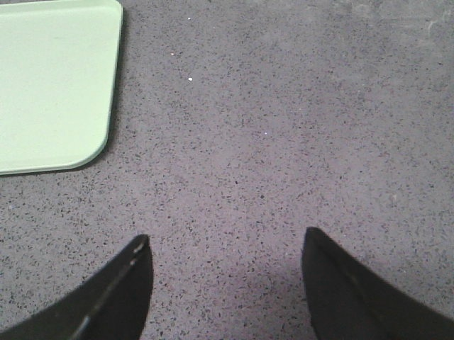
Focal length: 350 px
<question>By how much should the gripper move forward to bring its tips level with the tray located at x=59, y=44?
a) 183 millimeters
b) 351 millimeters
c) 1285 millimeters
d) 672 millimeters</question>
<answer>b</answer>
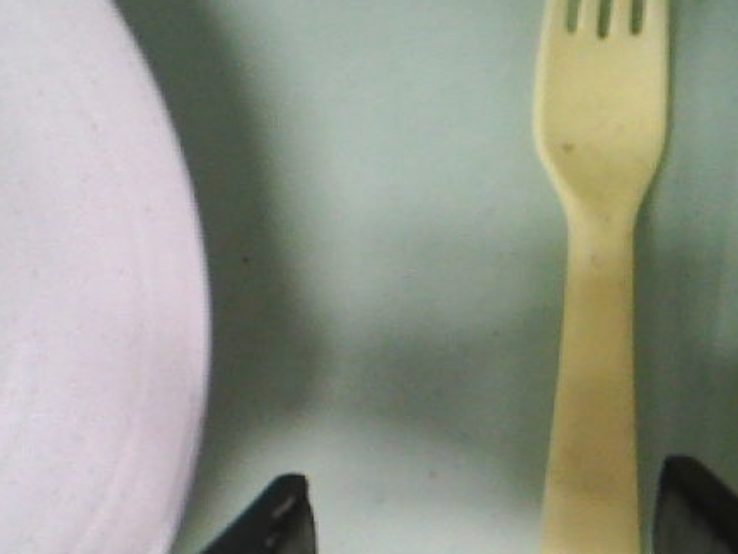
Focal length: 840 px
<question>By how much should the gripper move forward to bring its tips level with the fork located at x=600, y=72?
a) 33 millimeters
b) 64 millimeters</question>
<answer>b</answer>
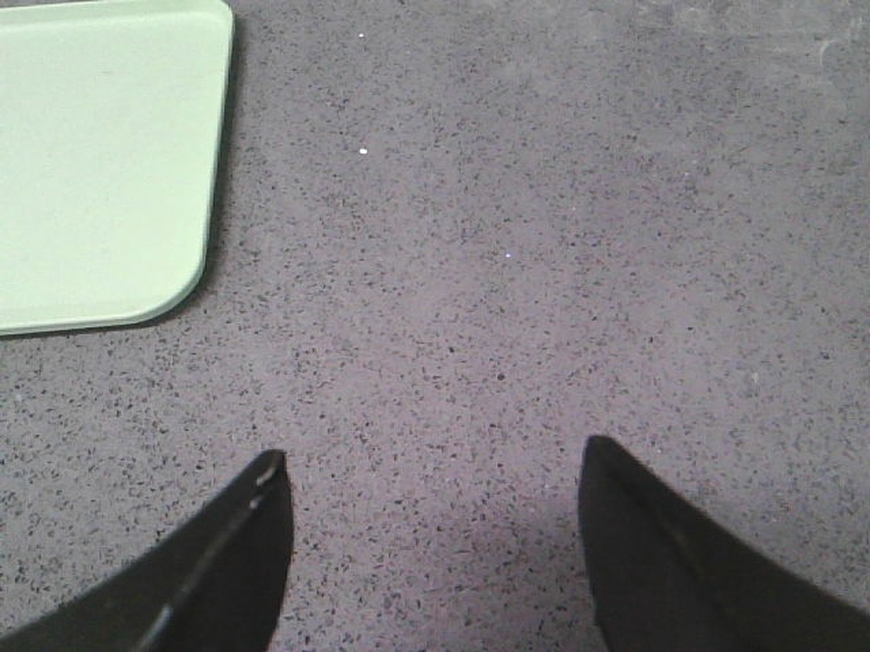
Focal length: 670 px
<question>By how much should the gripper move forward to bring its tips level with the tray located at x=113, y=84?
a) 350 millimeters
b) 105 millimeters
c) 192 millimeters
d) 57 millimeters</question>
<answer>a</answer>
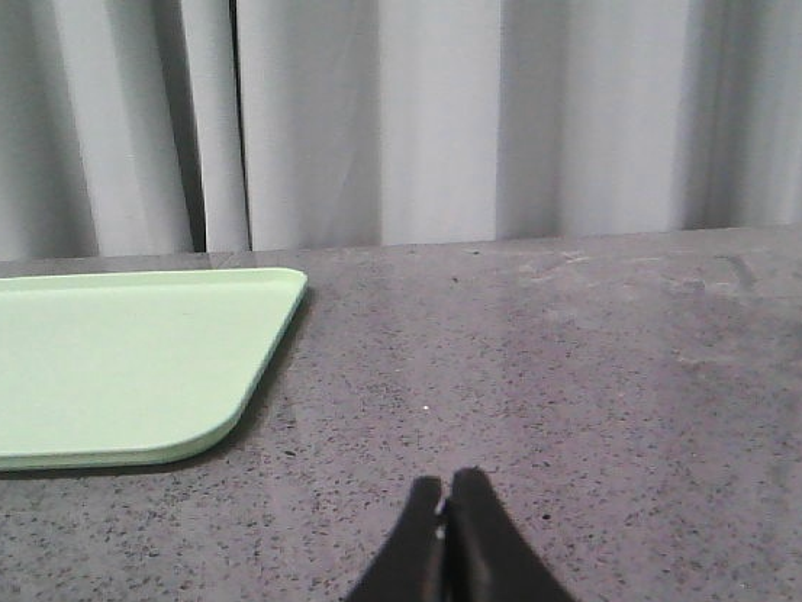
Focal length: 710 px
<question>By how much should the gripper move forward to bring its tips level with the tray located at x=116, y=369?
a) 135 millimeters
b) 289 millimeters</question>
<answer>b</answer>
